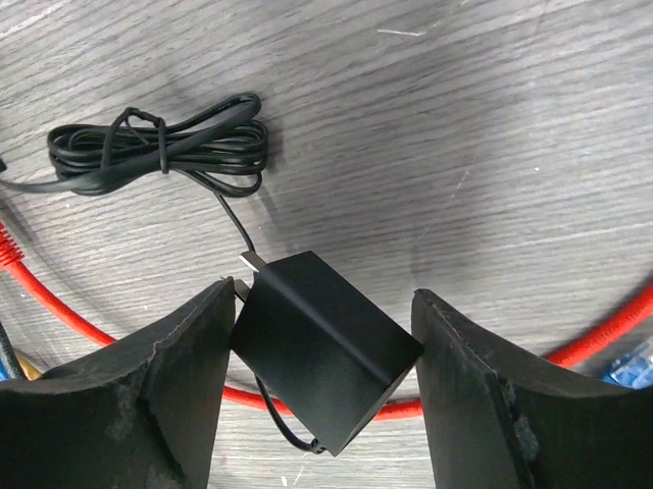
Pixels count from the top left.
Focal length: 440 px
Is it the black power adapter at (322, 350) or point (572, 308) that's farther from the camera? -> point (572, 308)
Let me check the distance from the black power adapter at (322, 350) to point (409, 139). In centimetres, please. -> 6.7
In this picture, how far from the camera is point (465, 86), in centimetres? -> 12.1
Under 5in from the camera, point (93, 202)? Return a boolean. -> False
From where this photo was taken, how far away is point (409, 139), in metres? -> 0.132
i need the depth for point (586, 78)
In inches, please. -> 4.4
